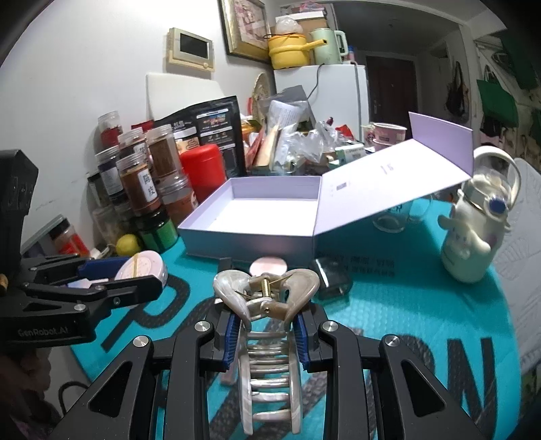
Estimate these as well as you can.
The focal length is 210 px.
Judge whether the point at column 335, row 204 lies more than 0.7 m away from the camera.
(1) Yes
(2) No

2

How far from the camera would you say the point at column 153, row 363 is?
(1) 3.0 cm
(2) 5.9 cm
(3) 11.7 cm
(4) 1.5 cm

2

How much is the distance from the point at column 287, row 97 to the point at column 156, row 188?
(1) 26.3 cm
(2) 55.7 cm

2

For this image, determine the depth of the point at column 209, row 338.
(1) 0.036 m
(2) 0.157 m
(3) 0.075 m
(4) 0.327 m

3

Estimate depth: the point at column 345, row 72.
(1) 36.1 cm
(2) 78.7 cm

2

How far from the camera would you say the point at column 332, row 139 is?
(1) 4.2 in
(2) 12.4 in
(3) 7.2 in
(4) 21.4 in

4

